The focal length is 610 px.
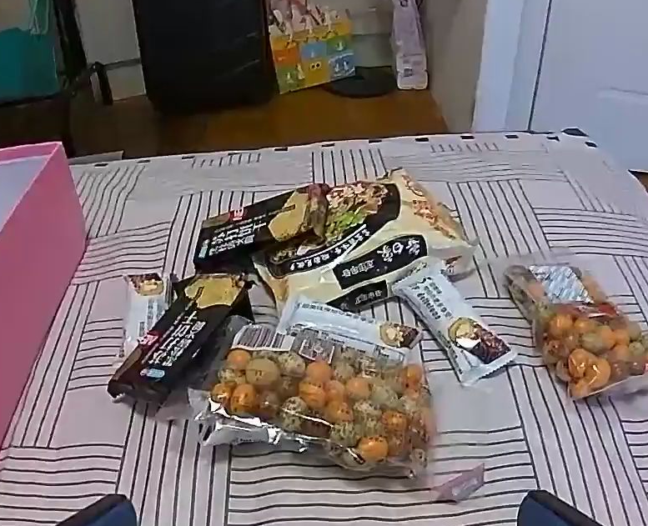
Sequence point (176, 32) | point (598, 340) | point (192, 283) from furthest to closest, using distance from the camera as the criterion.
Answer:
1. point (176, 32)
2. point (192, 283)
3. point (598, 340)

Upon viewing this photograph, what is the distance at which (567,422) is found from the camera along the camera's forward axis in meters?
0.396

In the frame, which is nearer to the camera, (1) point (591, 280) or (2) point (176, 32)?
(1) point (591, 280)

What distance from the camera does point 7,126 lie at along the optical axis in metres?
1.585

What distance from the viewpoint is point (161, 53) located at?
1672 millimetres

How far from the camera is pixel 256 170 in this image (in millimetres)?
678

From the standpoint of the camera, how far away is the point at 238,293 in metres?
0.448

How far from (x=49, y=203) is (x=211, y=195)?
0.180 metres

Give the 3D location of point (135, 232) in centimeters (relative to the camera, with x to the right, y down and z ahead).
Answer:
(-18.4, -3.3, 59.3)

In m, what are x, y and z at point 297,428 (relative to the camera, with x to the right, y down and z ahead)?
(-0.016, 0.096, 0.357)

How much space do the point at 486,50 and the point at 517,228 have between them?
0.973 m

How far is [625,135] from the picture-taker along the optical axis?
1.502 metres

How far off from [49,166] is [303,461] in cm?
33.3

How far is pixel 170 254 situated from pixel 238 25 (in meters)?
1.300

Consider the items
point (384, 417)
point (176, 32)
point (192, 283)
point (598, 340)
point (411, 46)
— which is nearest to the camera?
point (384, 417)

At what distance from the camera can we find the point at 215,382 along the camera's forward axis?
394mm

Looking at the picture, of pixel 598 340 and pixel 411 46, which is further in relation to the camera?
pixel 411 46

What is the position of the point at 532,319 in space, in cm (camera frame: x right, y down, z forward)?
(16.2, 4.1, 46.5)

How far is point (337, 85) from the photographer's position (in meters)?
1.921

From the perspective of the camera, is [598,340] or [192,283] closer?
[598,340]

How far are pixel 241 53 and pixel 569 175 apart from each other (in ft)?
4.227

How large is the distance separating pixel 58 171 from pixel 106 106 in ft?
5.055

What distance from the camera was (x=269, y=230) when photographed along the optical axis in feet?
1.662
